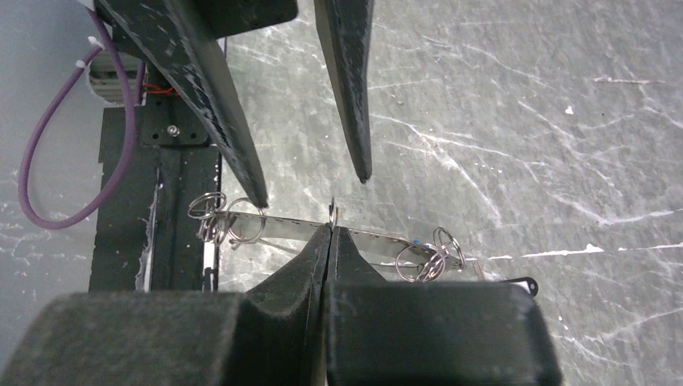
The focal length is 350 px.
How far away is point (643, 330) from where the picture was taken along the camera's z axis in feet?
1.248

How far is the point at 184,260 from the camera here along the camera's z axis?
0.354m

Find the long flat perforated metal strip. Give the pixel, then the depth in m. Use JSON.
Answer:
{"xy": [283, 226], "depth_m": 0.374}

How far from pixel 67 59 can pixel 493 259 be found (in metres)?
0.535

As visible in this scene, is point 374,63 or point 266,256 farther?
point 374,63

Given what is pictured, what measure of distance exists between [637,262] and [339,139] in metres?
0.374

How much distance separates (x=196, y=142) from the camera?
0.381 meters

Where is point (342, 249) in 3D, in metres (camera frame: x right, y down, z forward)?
(-0.002, 0.019, 0.112)

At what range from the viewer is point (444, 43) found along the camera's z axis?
45.7cm

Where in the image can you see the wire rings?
(436, 252)

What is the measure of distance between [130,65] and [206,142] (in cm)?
12.8

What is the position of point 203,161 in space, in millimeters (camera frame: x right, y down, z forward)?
(-159, -33, 384)

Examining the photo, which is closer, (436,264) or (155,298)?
(155,298)

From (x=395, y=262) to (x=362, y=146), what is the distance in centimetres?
26.4

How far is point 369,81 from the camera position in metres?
0.432

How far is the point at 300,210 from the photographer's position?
14.99 inches

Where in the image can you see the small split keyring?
[332,212]

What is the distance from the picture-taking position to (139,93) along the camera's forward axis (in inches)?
15.38

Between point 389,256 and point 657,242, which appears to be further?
point 657,242

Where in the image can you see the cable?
[26,172]

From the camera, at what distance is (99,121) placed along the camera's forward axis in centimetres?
38.2
